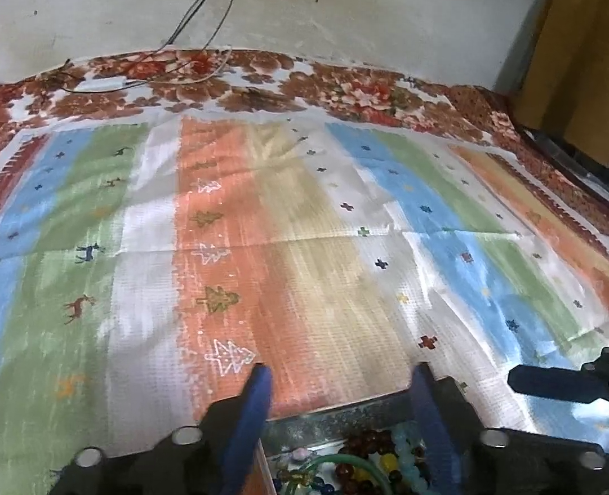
* **shallower of the surface at (116, 43) and the surface at (122, 173):** the surface at (122, 173)
* **the metal tin @ (334, 414)–the surface at (476, 89) distance:** 130.0 cm
* **the surface at (413, 0) z distance from camera:** 91.5 cm
* **deeper of the striped bedspread @ (278, 254) and the surface at (112, 320):** the striped bedspread @ (278, 254)
